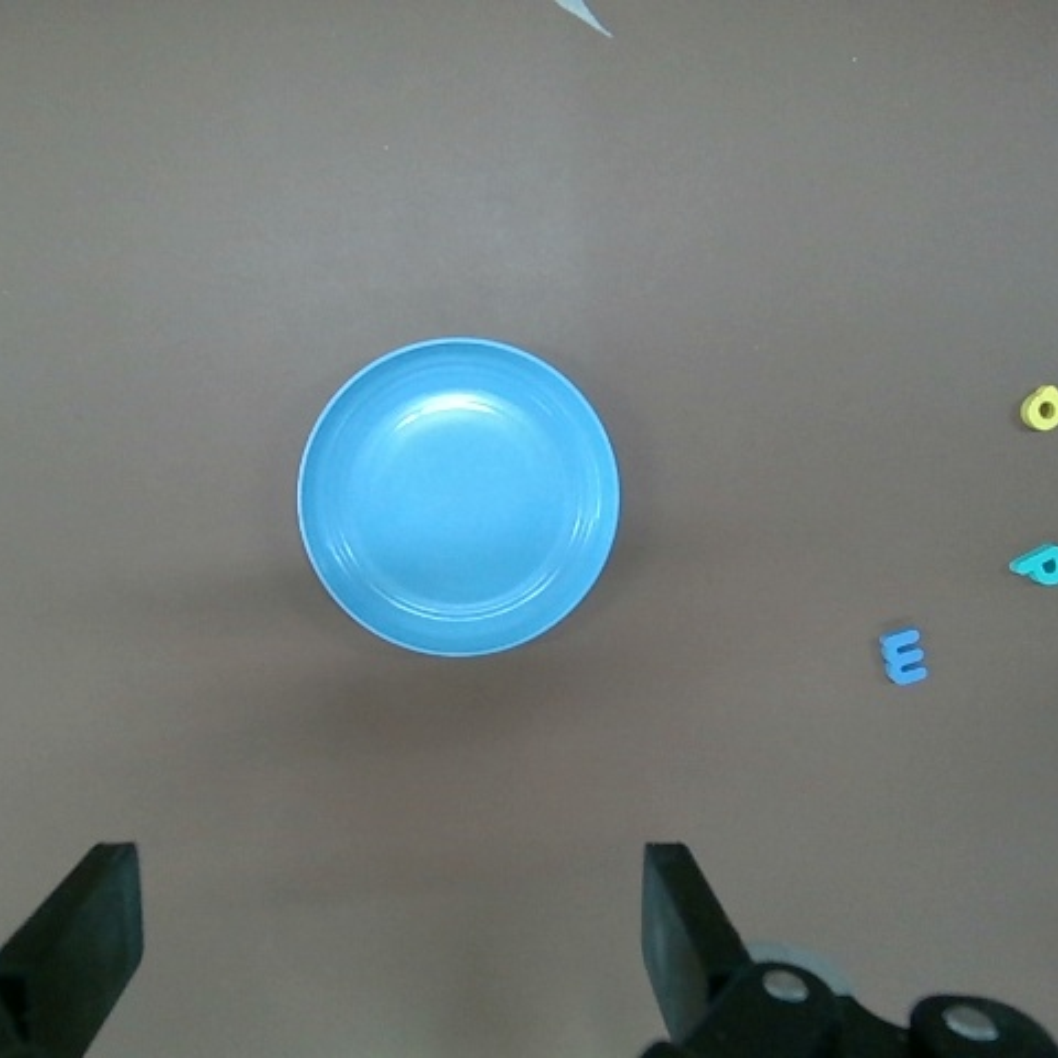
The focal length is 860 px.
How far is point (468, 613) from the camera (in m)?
0.552
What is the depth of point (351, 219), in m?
0.520
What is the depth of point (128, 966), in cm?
14.9
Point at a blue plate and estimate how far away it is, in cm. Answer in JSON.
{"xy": [457, 474], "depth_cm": 54.3}
